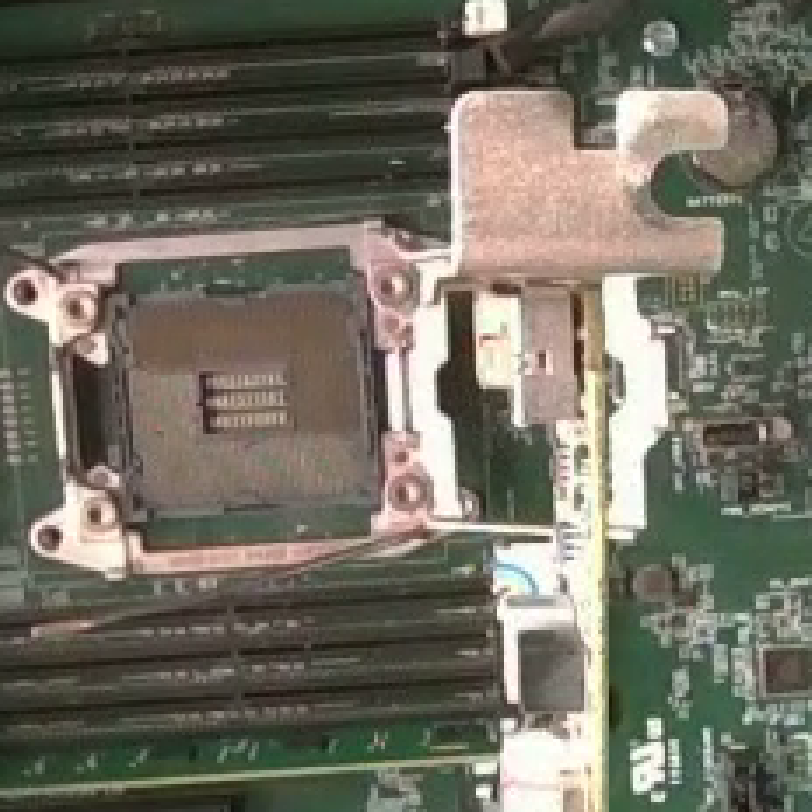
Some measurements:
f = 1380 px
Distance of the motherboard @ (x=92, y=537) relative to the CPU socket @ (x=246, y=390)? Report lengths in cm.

Measured point to point, the CPU socket @ (x=246, y=390) and the motherboard @ (x=92, y=537) are 4.8 cm apart.

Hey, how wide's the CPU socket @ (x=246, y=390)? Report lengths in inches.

The breadth of the CPU socket @ (x=246, y=390) is about 3.3 in.

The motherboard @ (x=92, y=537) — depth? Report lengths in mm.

In camera coordinates, the motherboard @ (x=92, y=537) has a depth of 312 mm.

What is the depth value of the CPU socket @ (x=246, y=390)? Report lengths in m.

Relative to the camera, the CPU socket @ (x=246, y=390) sits at a depth of 0.312 m.

